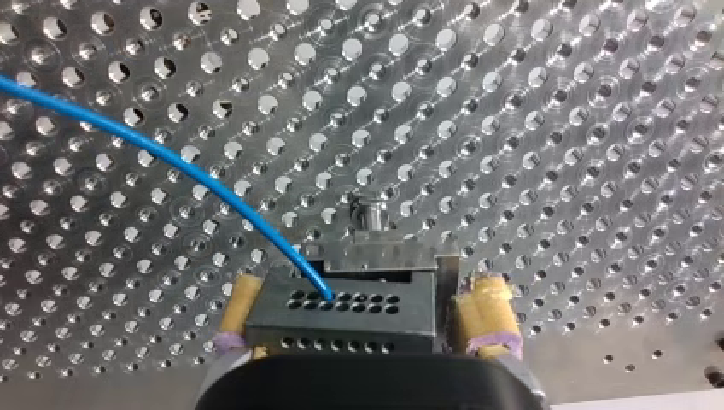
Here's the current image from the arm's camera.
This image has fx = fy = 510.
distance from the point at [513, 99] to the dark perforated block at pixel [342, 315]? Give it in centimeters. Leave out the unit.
16.0
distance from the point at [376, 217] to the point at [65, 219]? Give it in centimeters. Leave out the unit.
15.4
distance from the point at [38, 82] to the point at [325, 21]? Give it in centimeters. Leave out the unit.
12.6
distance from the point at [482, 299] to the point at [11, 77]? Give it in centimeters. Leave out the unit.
21.9
